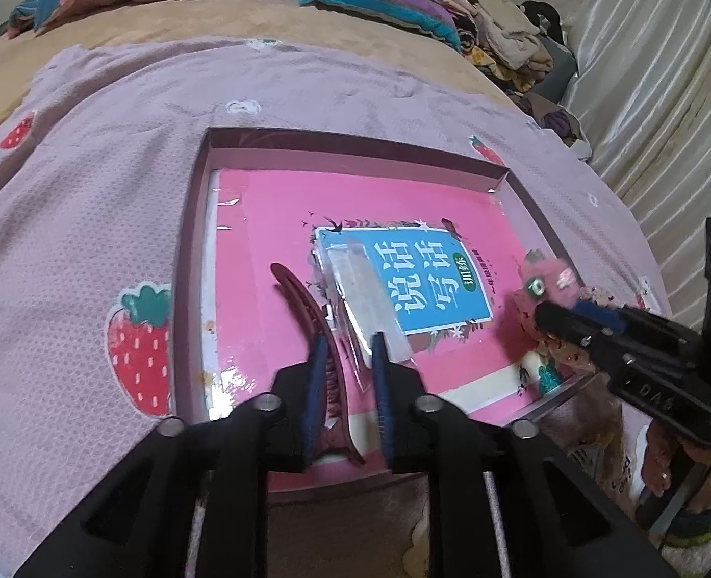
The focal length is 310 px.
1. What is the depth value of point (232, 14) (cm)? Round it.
Looks like 47 centimeters.
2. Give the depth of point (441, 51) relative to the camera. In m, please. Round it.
Roughly 0.73 meters.
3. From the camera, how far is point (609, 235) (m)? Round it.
Looks like 0.39 meters.
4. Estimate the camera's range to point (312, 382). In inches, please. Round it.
4 inches, roughly.
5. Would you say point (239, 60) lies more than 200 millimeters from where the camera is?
Yep.
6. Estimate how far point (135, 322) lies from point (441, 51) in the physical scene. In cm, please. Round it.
Close to 102 centimeters.
